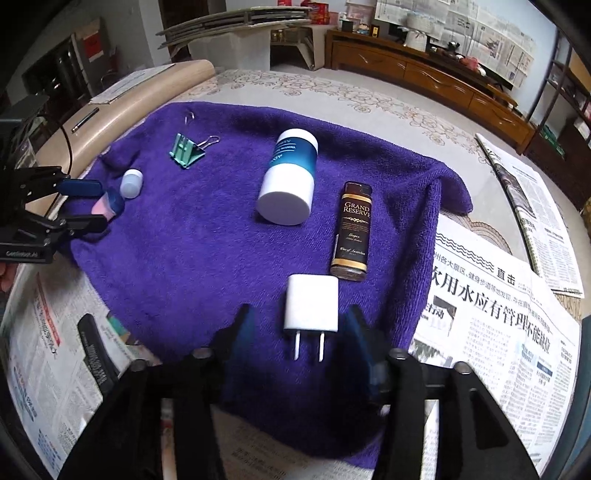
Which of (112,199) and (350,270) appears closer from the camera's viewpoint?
(350,270)

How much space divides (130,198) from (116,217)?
2.4 centimetres

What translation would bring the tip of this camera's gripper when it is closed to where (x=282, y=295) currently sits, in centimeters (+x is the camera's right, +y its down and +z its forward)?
(-1.2, -1.0, 0.7)

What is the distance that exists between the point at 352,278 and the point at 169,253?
0.132 meters

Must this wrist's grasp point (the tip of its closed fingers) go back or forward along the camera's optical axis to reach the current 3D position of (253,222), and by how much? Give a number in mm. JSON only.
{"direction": "forward", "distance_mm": 32}

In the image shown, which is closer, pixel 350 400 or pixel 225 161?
pixel 350 400

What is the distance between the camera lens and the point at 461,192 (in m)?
0.151

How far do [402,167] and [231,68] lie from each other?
1487 mm

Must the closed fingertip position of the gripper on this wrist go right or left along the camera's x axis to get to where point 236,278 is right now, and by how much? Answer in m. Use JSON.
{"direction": "left", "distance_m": 0.042}

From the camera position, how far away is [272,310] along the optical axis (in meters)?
0.132

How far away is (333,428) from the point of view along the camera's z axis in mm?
96

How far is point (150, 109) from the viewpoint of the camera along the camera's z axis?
0.295 m

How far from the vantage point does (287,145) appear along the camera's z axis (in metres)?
0.154

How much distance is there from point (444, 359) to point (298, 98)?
0.352 m

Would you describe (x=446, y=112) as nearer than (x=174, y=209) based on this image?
No

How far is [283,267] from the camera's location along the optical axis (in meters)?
0.145

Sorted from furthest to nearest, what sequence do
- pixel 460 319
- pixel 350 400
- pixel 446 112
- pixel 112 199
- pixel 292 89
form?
pixel 446 112
pixel 292 89
pixel 112 199
pixel 460 319
pixel 350 400

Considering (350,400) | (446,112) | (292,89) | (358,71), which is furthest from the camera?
(358,71)

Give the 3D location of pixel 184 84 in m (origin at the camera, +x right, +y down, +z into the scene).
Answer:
(-0.235, -0.340, 0.322)

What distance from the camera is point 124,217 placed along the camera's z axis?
0.168 m

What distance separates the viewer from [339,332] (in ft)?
0.408

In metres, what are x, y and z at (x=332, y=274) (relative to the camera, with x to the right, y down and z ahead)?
(0.020, 0.014, 0.142)

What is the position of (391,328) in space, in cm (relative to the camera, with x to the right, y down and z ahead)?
(4.6, 3.8, 10.4)

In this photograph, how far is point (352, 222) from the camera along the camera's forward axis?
0.150 metres

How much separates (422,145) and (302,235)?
7.97 inches

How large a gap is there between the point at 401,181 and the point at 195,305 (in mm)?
177

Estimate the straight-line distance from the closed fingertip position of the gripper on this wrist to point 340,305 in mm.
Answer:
24
